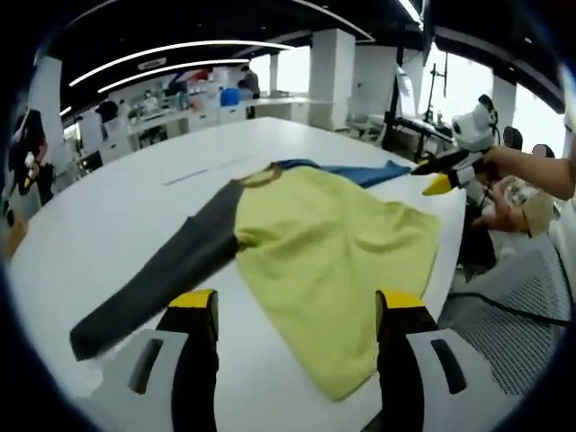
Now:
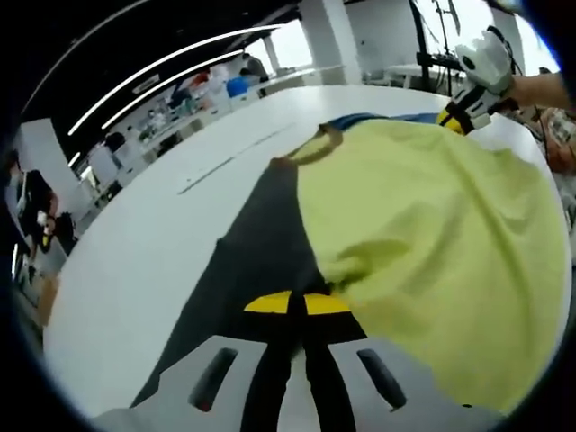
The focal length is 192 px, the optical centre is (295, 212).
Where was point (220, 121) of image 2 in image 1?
[205, 132]
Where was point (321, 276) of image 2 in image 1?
[234, 242]
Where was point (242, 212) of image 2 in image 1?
[205, 206]
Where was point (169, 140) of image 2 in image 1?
[154, 129]
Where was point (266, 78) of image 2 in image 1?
[259, 96]
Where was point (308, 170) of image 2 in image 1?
[250, 192]
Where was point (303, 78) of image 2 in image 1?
[292, 106]
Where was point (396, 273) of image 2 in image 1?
[270, 248]
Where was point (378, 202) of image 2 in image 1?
[278, 216]
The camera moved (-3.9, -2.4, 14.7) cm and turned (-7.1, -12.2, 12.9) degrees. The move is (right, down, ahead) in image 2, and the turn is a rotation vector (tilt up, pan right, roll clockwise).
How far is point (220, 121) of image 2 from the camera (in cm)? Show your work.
In image 1: (205, 132)
Lens distortion: too large to triangulate
Estimated depth ≈ 73.2 cm
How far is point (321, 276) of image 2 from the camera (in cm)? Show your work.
In image 1: (234, 242)
Lens distortion: small
With the camera's turn undone = (234, 242) rotated by (7.1, 12.2, -12.9) degrees = (282, 225)
Parallax in y = 225 - 276 = -51 px
Pixels from centre = 225 - 212 = 13 px
Depth = (focal length * move down - pixels from centre * move ahead) / parallax = (192 * (-2.4) - 13 * 14.7) / (-51) = (-460.8 - 191.1) / (-51) = -651.9 / (-51) = 12.8 cm
